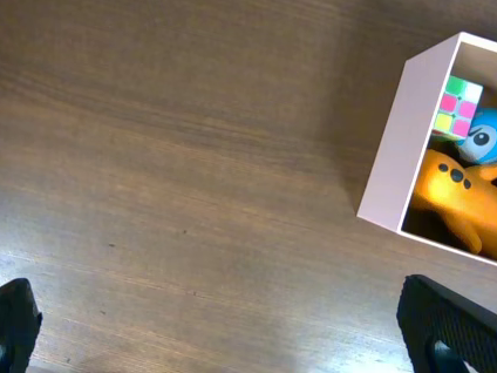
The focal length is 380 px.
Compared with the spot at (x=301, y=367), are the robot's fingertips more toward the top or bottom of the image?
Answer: top
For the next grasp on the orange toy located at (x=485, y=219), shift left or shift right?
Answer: right
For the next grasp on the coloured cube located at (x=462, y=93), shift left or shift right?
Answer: right
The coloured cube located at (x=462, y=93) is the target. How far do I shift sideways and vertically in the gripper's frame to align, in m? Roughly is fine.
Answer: right: 0.24, then down: 0.03
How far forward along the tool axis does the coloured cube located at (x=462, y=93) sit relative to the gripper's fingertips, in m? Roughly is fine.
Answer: 0.30
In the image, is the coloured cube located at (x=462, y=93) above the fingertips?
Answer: yes
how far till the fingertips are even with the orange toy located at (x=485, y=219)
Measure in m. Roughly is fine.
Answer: 0.23
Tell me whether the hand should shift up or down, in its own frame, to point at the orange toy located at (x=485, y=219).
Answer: down
